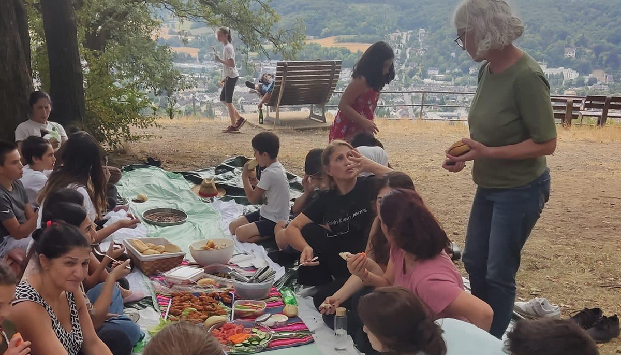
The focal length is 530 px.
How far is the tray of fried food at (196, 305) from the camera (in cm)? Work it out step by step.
Opposite edges: (168, 307), (231, 307)
Physical size ≈ 37.6 cm
Size in pixels = 231 − 168 = 63 px
Distance from the camera = focal length × physical size ÷ size in pixels = 530 × 37.6 ÷ 63 = 316.3 cm
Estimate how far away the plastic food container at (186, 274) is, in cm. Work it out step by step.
Opposite edges: (163, 276), (204, 272)
Physical size ≈ 27.0 cm
Size in pixels = √((204 − 163)² + (276 − 272)²) = 41 px
Distance from the camera = focal length × physical size ÷ size in pixels = 530 × 27.0 ÷ 41 = 349.0 cm
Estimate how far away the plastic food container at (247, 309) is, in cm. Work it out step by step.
Opposite edges: (233, 308), (266, 307)
Physical size ≈ 19.6 cm
Size in pixels = √((266 − 233)² + (308 − 307)²) = 33 px
Distance from the camera = focal length × physical size ÷ size in pixels = 530 × 19.6 ÷ 33 = 314.8 cm
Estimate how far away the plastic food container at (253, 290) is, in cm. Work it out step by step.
Opposite edges: (233, 287), (272, 286)
Physical size ≈ 24.9 cm
Size in pixels = √((272 − 233)² + (287 − 286)²) = 39 px
Distance from the camera = focal length × physical size ÷ size in pixels = 530 × 24.9 ÷ 39 = 338.4 cm
